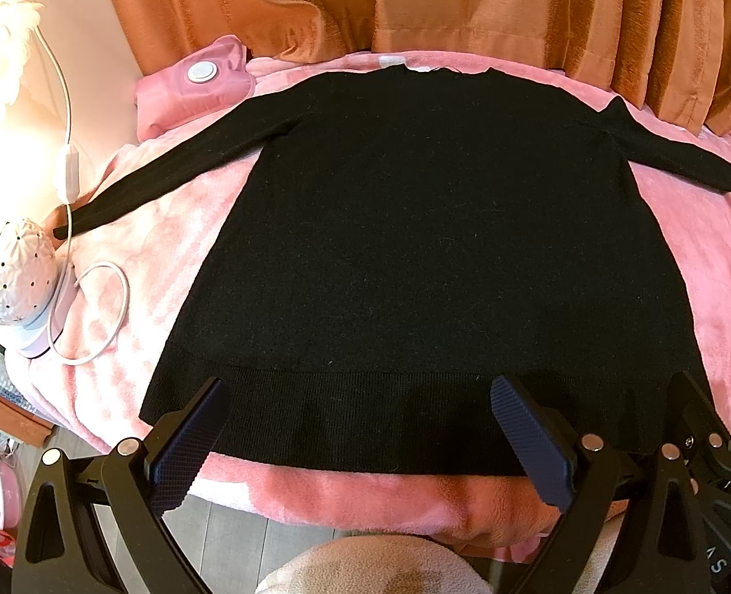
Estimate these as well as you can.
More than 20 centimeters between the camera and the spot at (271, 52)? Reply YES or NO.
YES
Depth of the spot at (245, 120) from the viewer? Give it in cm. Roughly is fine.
about 41 centimeters
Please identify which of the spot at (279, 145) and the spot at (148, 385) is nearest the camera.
the spot at (148, 385)
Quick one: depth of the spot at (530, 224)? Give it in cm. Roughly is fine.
about 27 centimeters
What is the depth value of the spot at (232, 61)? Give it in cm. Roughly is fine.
about 45 centimeters
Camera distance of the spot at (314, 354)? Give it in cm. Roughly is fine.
about 24 centimeters
